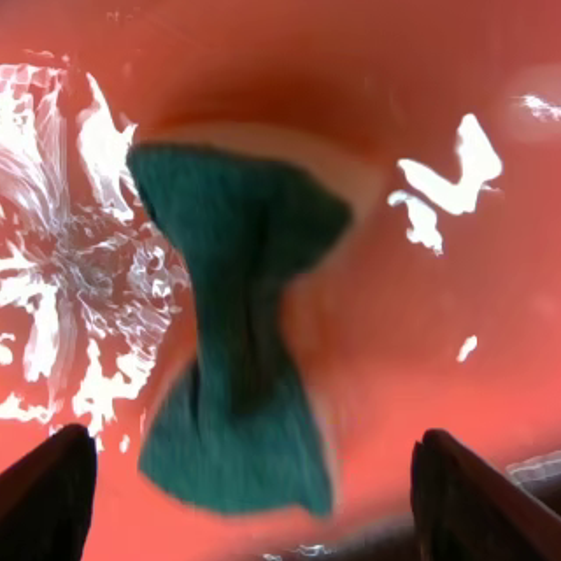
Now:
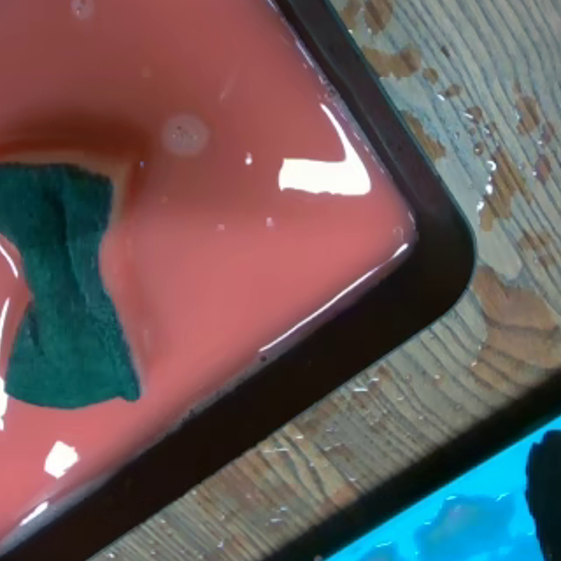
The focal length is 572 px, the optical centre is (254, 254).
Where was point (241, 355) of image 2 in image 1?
hidden
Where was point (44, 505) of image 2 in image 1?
out of view
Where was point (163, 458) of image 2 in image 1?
out of view
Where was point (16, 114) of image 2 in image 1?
[212, 68]
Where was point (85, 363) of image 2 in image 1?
[258, 460]
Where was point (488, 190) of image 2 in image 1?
out of view
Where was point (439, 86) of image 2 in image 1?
out of view
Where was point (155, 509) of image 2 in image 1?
out of view
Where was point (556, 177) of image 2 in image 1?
out of view
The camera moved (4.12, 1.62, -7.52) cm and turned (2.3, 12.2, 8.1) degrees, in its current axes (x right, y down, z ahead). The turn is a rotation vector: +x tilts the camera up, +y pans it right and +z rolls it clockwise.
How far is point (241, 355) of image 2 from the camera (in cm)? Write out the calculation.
In image 1: hidden, so can't triangulate
Depth by eye ≈ 23.6 cm
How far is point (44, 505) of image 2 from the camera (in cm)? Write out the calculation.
In image 1: out of view, so can't triangulate
Depth by eye ≈ 25.0 cm
